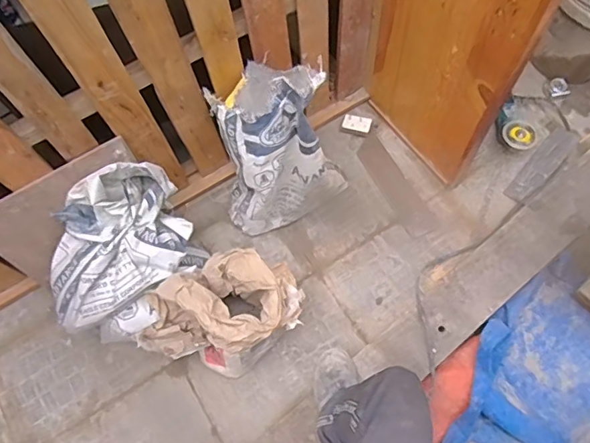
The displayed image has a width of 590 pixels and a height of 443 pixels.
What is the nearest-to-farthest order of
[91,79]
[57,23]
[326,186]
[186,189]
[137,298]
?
[57,23] → [91,79] → [137,298] → [326,186] → [186,189]

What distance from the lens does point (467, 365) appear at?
1.246 m

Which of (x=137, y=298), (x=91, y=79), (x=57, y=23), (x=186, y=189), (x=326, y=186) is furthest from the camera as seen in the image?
(x=186, y=189)

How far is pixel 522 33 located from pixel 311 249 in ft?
2.521

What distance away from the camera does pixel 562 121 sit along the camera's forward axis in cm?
159.7

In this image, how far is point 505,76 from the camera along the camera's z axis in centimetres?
107.1

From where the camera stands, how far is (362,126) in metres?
1.578

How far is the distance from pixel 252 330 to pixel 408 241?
0.584 meters

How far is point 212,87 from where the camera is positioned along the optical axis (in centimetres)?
120.4

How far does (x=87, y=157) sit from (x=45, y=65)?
27.2 cm

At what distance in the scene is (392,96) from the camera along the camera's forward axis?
4.919 feet

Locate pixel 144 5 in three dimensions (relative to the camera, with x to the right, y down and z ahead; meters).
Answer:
(-0.279, -0.401, 0.936)

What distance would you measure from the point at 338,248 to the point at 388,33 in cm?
60.2

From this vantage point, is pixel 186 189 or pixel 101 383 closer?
pixel 101 383

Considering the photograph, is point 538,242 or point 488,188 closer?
point 538,242

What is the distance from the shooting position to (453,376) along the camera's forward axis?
1.254 metres

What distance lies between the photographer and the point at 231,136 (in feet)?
3.867

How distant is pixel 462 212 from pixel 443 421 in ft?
1.911

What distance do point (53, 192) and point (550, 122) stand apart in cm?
145.6

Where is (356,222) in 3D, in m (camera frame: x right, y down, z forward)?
(0.183, 0.003, 1.494)

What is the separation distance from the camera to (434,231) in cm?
145.9

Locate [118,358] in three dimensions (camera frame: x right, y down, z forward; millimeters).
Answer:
(-477, 369, 1360)

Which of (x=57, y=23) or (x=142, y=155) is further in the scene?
(x=142, y=155)
